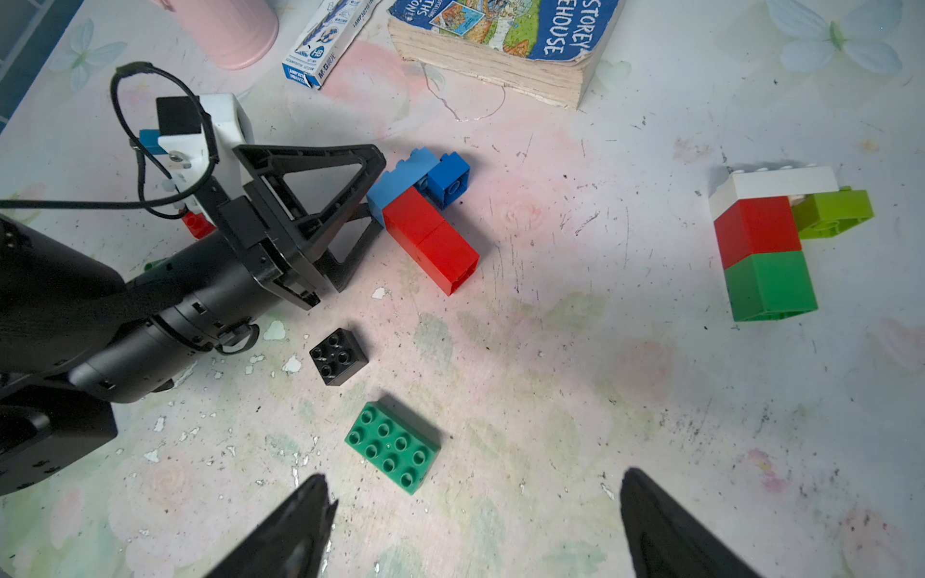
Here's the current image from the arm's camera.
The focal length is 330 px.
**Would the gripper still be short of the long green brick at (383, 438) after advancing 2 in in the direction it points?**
yes

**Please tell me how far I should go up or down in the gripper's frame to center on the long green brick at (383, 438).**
down by 4.2 in

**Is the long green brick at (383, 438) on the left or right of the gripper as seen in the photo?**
left

